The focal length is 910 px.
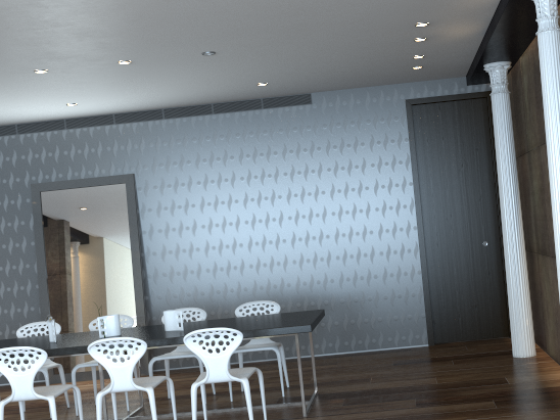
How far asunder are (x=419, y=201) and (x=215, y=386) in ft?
10.2

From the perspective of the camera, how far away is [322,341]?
1033 cm

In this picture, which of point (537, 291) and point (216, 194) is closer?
point (537, 291)

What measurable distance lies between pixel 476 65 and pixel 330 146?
7.05 feet

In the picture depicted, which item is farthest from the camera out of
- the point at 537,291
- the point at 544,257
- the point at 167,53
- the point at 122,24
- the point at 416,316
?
the point at 416,316

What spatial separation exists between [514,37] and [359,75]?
2219mm

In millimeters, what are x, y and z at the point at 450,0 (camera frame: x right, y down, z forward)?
(1221, -1501, 6488)

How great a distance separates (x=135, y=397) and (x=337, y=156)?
3.48 meters

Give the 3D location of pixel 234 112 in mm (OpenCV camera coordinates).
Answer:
(-508, -1102, 10492)

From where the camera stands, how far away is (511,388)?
722 cm

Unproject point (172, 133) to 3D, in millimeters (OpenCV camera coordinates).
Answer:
(-1220, -871, 10589)

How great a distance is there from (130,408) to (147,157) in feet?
10.9

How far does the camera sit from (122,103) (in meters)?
9.99

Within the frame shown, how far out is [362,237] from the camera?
1028cm

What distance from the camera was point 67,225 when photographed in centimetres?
1067

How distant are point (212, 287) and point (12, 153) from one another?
2770 mm

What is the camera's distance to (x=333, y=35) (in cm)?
735

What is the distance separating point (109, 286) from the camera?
1054 centimetres

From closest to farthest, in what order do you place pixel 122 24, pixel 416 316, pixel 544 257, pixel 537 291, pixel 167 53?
pixel 122 24 < pixel 167 53 < pixel 544 257 < pixel 537 291 < pixel 416 316

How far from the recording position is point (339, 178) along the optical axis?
10323 millimetres

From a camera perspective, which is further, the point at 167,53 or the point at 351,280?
the point at 351,280

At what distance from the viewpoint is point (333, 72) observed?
29.9ft

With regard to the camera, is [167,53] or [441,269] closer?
[167,53]
